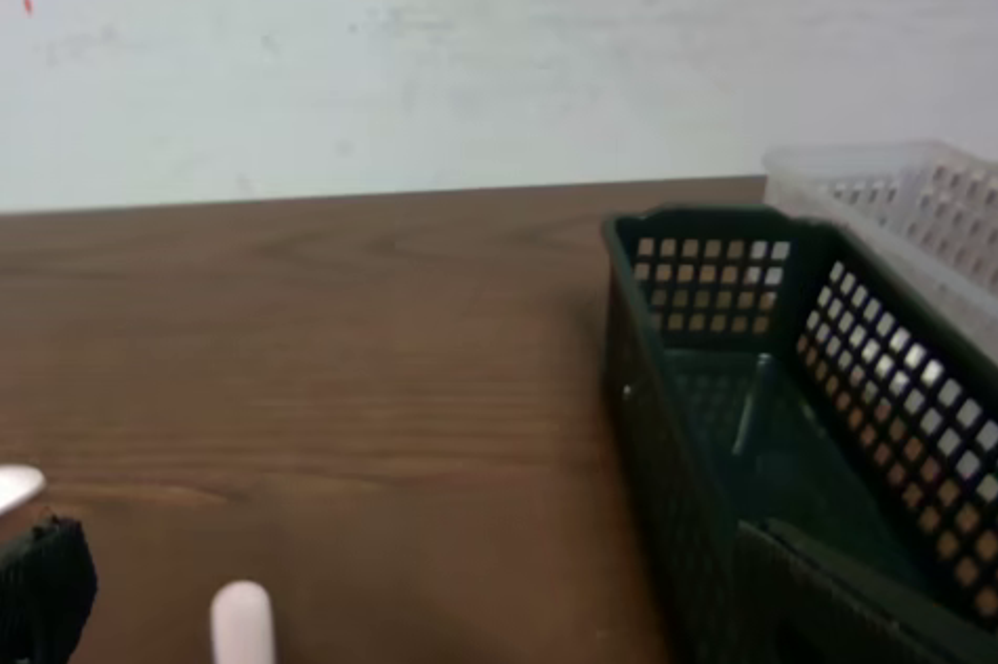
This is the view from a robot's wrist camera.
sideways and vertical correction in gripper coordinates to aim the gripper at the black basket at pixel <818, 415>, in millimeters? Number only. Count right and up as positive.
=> [218, -130]
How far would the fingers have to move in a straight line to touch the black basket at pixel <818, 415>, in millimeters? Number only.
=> 338
